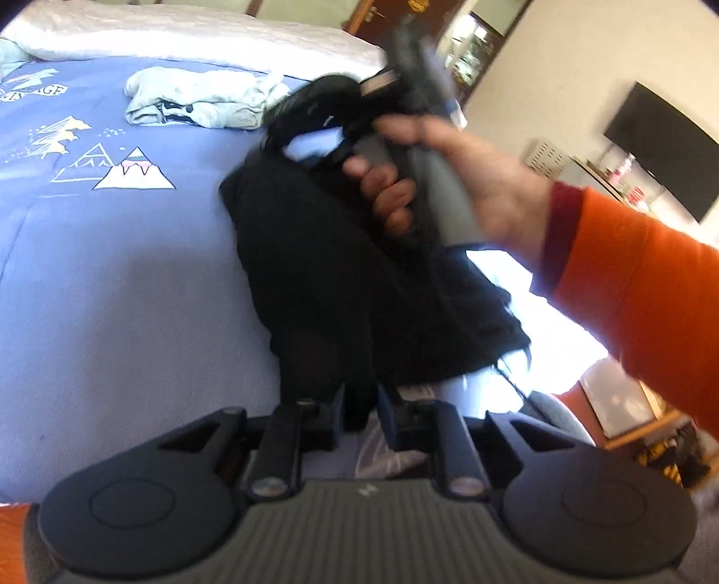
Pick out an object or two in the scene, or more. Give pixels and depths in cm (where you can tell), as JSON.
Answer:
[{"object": "crumpled grey garment", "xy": [202, 99], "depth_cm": 38.2}, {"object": "blue bedsheet", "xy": [112, 292], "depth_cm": 19.2}, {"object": "white duvet", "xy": [179, 35]}, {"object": "wall screen", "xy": [664, 148]}]

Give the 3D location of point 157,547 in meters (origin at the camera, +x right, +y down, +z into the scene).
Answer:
(-0.035, 0.040, 0.039)

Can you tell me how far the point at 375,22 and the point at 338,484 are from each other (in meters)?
2.502

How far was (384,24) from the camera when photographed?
66.54 inches

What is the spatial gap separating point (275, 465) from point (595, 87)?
2.284 metres

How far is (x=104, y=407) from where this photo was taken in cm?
14.4

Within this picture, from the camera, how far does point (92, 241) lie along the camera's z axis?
0.680 ft

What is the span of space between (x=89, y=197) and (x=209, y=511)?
32.9 centimetres

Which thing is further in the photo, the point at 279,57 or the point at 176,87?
the point at 279,57

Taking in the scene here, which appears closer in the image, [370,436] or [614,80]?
[370,436]

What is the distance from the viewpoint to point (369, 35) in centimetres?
169.4

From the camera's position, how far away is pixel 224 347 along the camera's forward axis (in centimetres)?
20.8

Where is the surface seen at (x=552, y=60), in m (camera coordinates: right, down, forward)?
(1.189, -1.600, 1.486)

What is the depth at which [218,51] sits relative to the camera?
1.925 feet

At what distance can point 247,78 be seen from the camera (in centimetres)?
42.4

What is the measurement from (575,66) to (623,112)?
46.8 cm

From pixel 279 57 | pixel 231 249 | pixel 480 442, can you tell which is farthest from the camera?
pixel 279 57

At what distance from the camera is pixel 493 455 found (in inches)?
3.23
